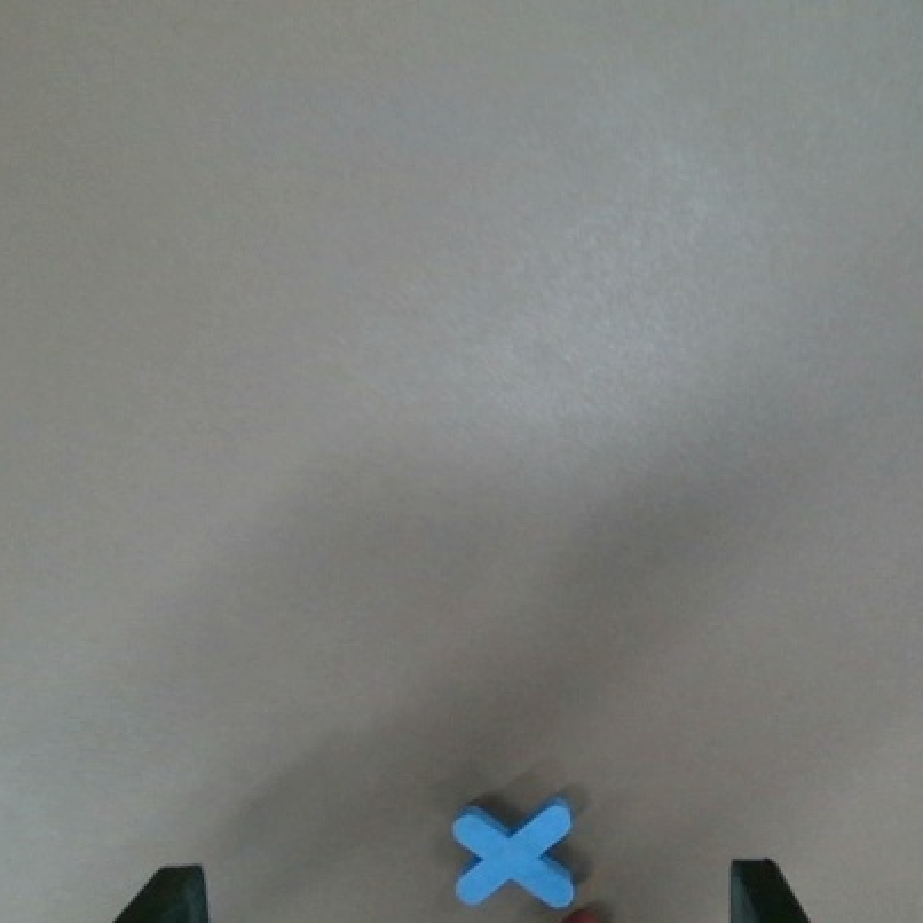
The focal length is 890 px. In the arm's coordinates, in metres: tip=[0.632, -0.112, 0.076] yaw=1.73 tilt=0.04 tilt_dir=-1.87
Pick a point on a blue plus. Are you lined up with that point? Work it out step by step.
Blue plus: at (511, 857)
Where the gripper would land: (496, 741)
Gap right in the image ≈ 0.004 m
Gap up in the image ≈ -0.030 m
Image right, in the arm's axes = (cos(yaw), sin(yaw)) = (cos(1.73), sin(1.73)) = (-0.159, 0.987)
Image up, in the arm's axes = (-sin(yaw), cos(yaw)) = (-0.987, -0.159)
Move = gap right × image right + gap up × image up = 0.004 × (-0.159, 0.987) + (-0.030) × (-0.987, -0.159) = (0.029, 0.009) m
Goal = tip + move = (0.632, -0.112) + (0.029, 0.009) = (0.661, -0.103) m
Length of the move = √(0.029² + 0.009²) = 0.030 m
Lined up (within 0.02 m)? 0.030 ≥ 0.02, so no
